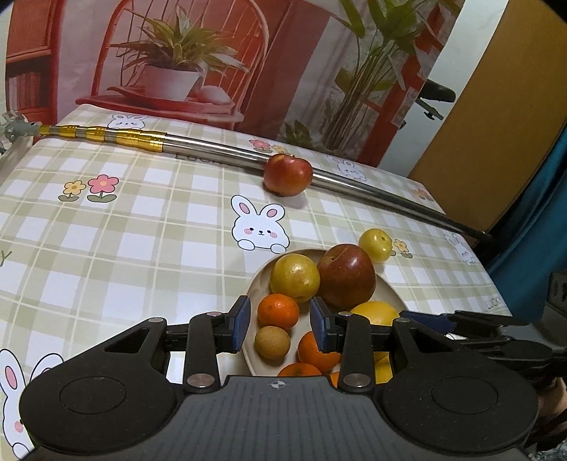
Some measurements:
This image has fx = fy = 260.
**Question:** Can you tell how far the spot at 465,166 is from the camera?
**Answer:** Its depth is about 60.6 cm.

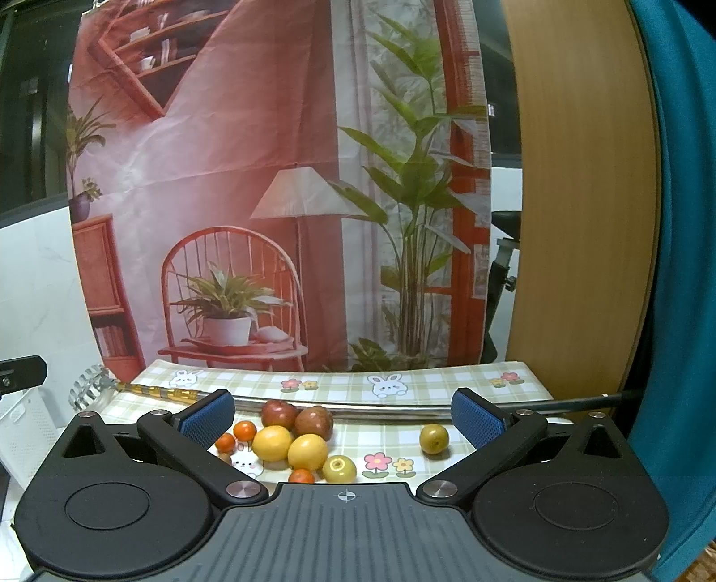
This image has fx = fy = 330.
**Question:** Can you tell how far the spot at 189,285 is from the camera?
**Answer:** Its depth is about 85.6 cm.

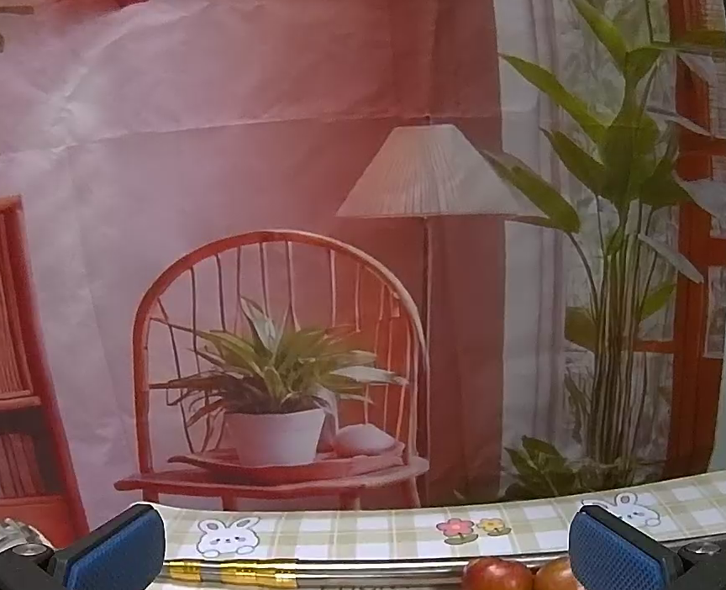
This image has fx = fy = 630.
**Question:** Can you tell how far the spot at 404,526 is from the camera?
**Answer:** Its depth is about 68.0 cm.

